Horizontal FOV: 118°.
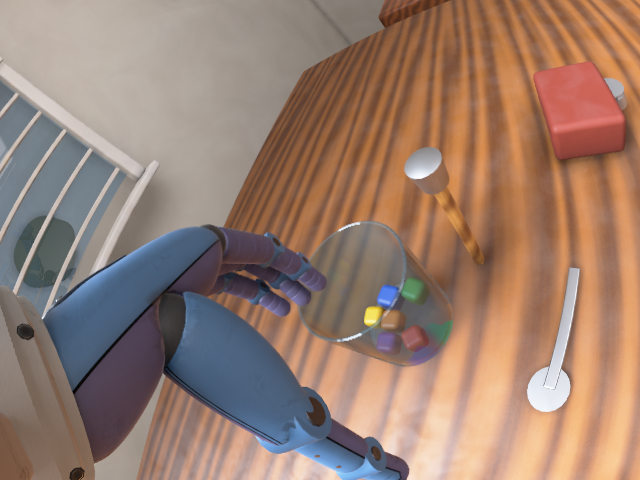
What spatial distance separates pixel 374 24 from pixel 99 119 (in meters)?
2.096

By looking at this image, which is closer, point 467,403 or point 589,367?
point 589,367

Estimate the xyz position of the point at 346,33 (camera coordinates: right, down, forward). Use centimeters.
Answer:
(21.8, -170.2, 217.7)

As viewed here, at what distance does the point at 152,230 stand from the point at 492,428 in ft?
3.962

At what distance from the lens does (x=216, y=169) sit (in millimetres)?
1326

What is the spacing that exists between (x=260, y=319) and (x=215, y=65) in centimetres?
139.2

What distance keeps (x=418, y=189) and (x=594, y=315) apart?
26.5 centimetres

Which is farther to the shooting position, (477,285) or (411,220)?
(411,220)

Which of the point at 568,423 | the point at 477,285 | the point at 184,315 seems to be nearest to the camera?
the point at 184,315

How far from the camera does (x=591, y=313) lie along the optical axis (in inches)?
7.42

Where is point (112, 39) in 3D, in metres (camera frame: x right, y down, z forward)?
(-0.892, -0.862, 0.935)

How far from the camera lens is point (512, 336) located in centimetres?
23.1

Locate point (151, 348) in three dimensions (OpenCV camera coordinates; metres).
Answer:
(-0.042, 0.027, 0.066)

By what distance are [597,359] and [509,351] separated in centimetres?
8.3

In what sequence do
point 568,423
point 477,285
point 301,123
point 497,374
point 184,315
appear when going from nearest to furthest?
point 184,315 < point 568,423 < point 497,374 < point 477,285 < point 301,123

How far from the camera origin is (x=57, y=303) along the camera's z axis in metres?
0.061

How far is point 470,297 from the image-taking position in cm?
27.8

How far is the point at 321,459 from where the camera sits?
96mm

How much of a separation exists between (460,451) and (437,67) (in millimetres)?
599

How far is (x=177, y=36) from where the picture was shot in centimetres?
117.3

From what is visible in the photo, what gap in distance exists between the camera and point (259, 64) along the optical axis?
1.550m

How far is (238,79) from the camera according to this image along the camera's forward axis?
1440 millimetres

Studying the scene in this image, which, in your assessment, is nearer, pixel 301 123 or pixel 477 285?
pixel 477 285
